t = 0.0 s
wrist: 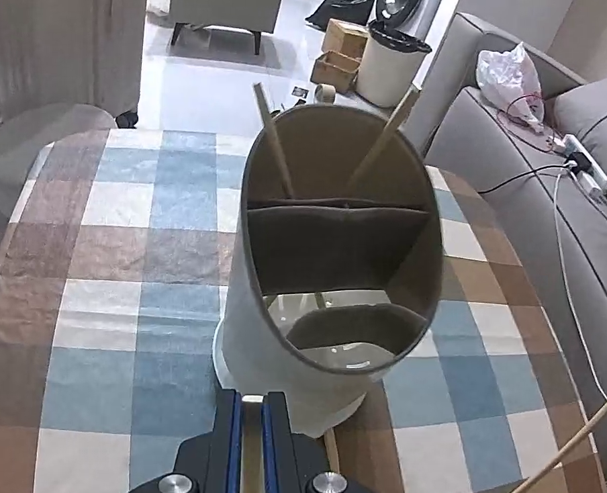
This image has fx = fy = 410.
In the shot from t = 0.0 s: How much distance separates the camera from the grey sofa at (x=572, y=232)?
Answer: ~65.7 cm.
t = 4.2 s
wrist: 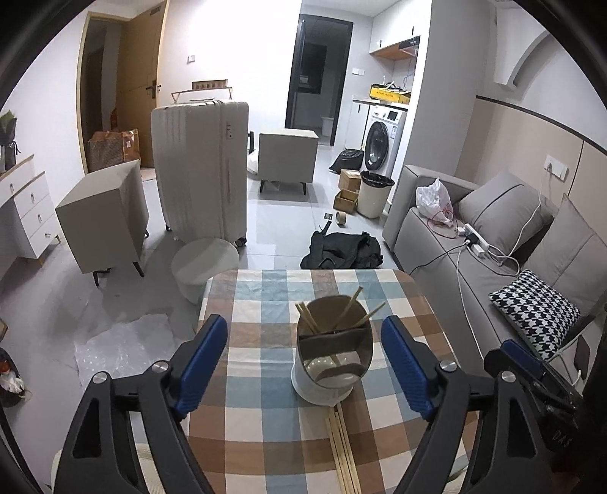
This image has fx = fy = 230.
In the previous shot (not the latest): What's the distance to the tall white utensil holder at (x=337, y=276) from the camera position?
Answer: ~23.4 cm.
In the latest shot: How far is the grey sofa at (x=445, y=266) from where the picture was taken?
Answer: ~79.9 cm.
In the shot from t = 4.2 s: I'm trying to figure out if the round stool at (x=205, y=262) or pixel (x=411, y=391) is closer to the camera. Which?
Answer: Pixel (x=411, y=391).
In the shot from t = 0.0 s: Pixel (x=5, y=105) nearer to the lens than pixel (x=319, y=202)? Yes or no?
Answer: No.
